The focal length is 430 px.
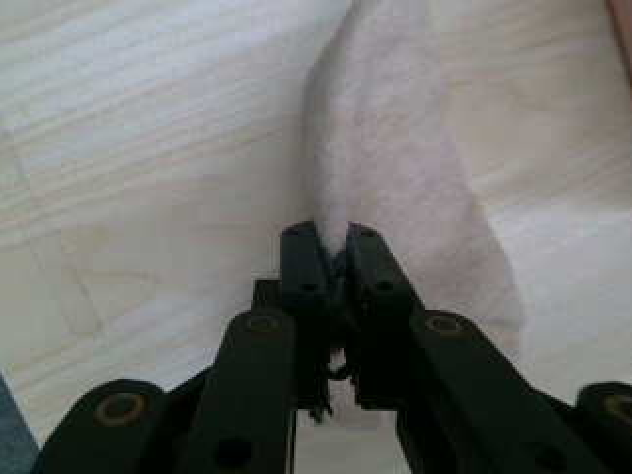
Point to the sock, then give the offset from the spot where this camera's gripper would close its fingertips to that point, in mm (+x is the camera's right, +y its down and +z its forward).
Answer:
[395, 186], offset (18, -21, 2)

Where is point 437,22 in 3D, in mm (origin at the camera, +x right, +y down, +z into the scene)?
(33, -59, 121)

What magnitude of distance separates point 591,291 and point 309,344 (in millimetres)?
113

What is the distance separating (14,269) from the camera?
4.97 inches

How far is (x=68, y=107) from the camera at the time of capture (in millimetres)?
122

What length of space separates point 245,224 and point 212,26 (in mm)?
59

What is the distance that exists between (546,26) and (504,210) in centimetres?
5.6

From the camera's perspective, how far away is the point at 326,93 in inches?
4.02

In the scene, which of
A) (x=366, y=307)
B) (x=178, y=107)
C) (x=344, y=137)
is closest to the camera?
(x=366, y=307)

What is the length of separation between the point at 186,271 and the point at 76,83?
2.54 inches

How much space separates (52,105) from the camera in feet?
0.400

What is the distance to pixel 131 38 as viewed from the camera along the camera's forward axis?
122 mm

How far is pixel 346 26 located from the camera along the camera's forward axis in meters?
0.103

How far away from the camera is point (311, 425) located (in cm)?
13.7

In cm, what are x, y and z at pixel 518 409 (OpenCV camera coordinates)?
(2.6, 2.2, 5.6)

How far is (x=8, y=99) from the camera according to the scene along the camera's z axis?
12.0 cm

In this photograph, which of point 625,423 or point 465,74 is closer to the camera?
point 625,423

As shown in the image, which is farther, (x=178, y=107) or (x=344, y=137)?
(x=178, y=107)
